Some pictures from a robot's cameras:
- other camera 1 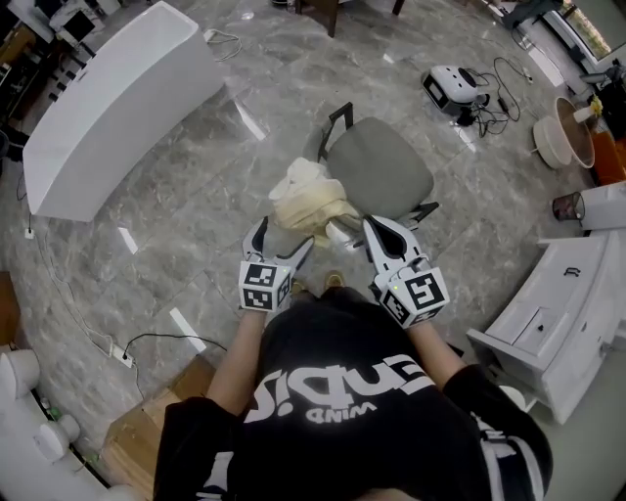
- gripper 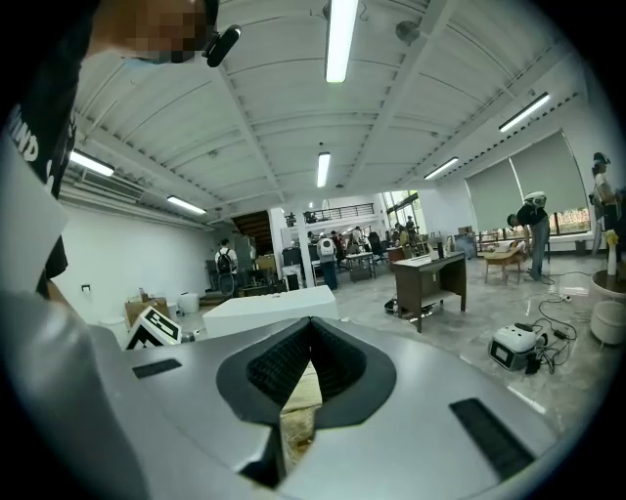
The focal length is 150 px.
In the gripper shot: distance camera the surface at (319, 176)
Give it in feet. 9
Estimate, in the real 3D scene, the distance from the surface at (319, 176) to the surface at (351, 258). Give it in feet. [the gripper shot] 7
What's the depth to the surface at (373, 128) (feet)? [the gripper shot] 6
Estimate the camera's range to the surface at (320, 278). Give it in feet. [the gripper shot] 14
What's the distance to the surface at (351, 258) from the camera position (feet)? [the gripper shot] 13
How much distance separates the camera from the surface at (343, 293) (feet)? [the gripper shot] 10
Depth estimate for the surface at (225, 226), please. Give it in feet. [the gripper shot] 15
